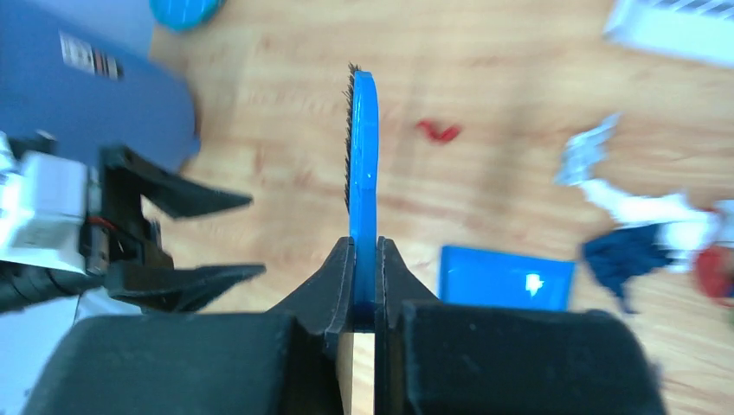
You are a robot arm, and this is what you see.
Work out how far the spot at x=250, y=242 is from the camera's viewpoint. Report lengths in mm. around 541 millimeters
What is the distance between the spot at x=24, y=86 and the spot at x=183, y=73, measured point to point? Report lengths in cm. around 28.3 centimeters
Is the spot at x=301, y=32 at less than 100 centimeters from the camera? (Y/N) Y
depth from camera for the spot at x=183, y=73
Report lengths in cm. around 63.9 centimeters
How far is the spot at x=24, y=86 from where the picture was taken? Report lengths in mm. around 380 millimeters
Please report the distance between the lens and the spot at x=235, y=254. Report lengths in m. around 0.551 meters
